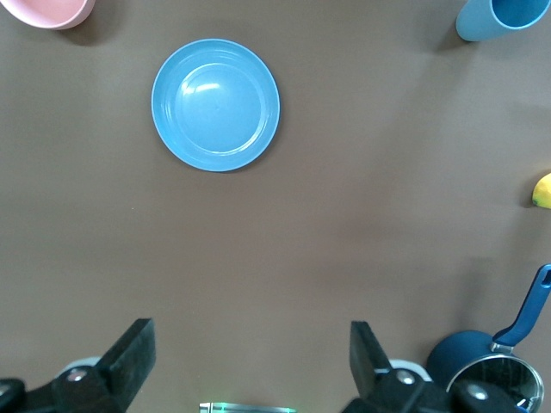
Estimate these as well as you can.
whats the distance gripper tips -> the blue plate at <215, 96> roughly 445 millimetres
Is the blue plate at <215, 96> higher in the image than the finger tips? yes
